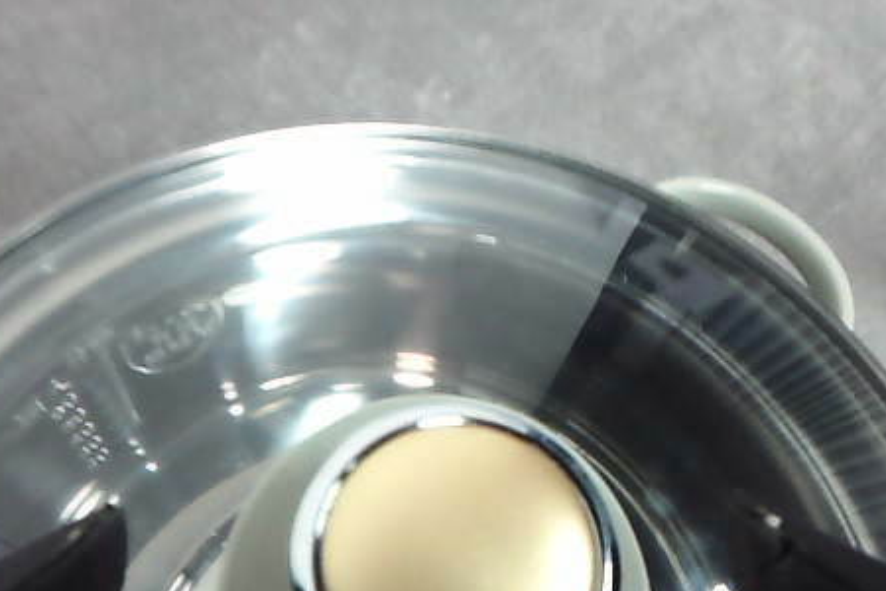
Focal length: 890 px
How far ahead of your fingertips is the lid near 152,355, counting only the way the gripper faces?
3.2 in
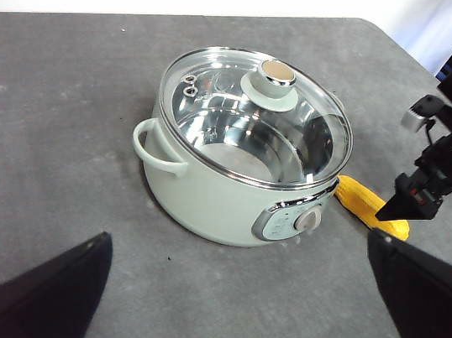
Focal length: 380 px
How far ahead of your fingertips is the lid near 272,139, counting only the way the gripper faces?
17.0 in
